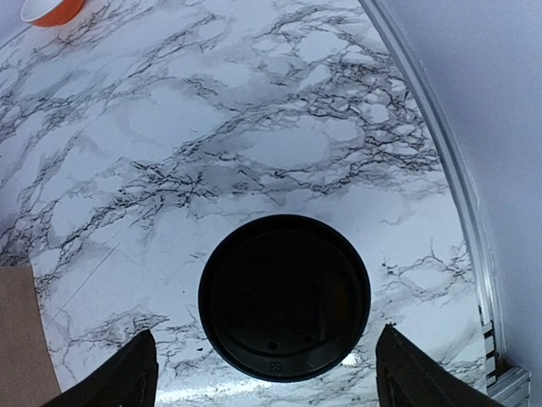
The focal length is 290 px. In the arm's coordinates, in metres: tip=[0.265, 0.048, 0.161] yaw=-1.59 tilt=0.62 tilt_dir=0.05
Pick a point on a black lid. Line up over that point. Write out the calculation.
Black lid: pixel (284, 292)
Spot straight below the gripper: (270, 323)
Offset right in the image: about 0.008 m
Offset up in the image: about 0.015 m
Image right, in the arm's axes = (cos(yaw), sin(yaw)) = (cos(-1.59), sin(-1.59)) = (-0.019, -1.000)
Image up, in the arm's axes = (-sin(yaw), cos(yaw)) = (1.000, -0.019)
Move = offset right * image right + offset up * image up = 0.008 * (-0.019, -1.000) + 0.015 * (1.000, -0.019) = (0.015, -0.008) m
Target = tip + move = (0.265, 0.048) + (0.015, -0.008) = (0.280, 0.040) m
Length of the move = sqrt(0.015^2 + (-0.008)^2) = 0.017 m
Lined up before moving (within 0.02 m)? 0.017 < 0.02, so yes
